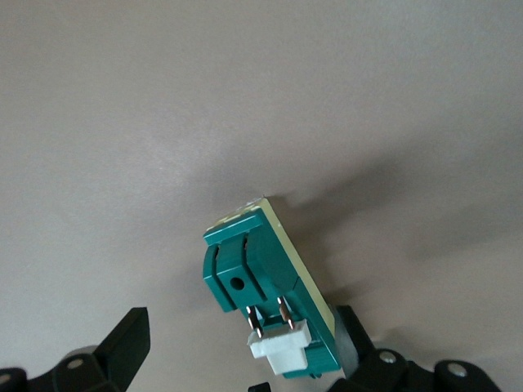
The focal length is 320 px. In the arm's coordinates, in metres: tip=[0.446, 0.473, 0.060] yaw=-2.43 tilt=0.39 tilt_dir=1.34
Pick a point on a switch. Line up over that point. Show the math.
Switch: pixel (266, 286)
Going straight down, the gripper lands at: (252, 294)
Error right in the image ≈ 0.009 m
Error up in the image ≈ 0.007 m
Image right, in the arm's axes = (cos(yaw), sin(yaw)) = (cos(-2.43), sin(-2.43)) = (-0.757, -0.653)
Image up, in the arm's axes = (-sin(yaw), cos(yaw)) = (0.653, -0.757)
Move = error right × image right + error up × image up = 0.009 × (-0.757, -0.653) + 0.007 × (0.653, -0.757) = (-0.002, -0.011) m
New position = tip + move = (0.446, 0.473) + (-0.002, -0.011) = (0.444, 0.462) m
Distance to move = √((-0.002)² + (-0.011)²) = 0.011 m
Already lined up (within 0.02 m)? 0.011 < 0.02, so yes
